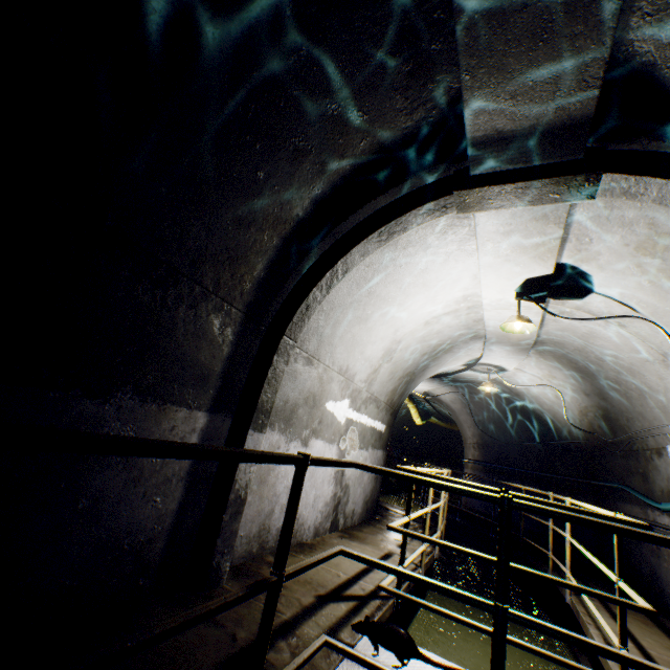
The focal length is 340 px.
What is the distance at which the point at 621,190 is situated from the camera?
256cm

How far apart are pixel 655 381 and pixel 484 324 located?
2403 mm

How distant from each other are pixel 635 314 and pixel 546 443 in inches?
226

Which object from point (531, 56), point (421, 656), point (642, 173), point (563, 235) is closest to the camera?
point (531, 56)

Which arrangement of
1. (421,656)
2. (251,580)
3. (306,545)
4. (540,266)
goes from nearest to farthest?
(421,656) < (251,580) < (540,266) < (306,545)

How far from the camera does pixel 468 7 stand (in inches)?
73.7

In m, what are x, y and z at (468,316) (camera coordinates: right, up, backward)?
(2.31, 0.32, -5.80)

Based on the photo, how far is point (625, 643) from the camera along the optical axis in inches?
103

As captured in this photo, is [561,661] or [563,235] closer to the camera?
[561,661]

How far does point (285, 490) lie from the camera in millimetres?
3977

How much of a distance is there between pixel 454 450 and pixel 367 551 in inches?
776

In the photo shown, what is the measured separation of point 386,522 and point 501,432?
18.1 feet

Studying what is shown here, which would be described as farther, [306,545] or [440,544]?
[306,545]

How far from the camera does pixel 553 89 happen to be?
217 centimetres

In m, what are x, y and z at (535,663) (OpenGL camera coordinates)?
(2.79, -4.57, -4.66)

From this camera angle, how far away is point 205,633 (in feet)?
7.11

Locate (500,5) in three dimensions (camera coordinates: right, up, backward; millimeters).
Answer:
(909, 1804, -1836)

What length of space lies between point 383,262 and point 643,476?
599cm

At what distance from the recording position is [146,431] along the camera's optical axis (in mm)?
2371

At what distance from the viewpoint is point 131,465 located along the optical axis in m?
2.30

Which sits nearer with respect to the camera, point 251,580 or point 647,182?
point 647,182

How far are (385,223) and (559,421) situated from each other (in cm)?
766

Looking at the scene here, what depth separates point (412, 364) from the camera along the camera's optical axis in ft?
22.5
